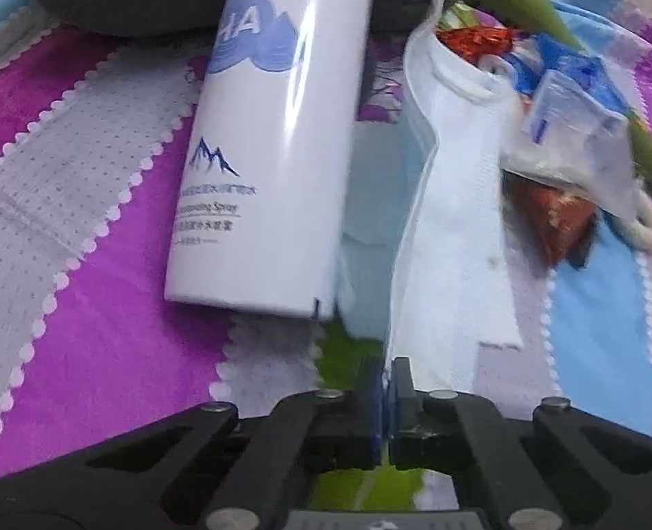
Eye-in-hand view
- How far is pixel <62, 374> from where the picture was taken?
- About 5.9 inches.
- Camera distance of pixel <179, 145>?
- About 8.6 inches.
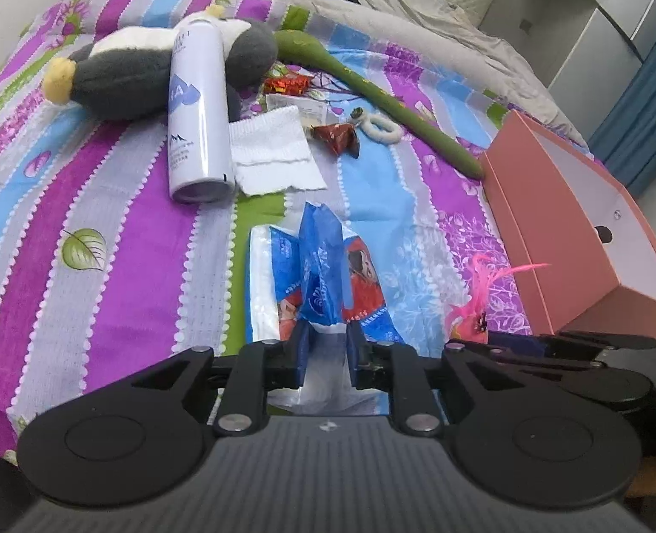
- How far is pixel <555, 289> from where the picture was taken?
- About 10.2 inches.
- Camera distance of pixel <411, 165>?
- About 15.1 inches.
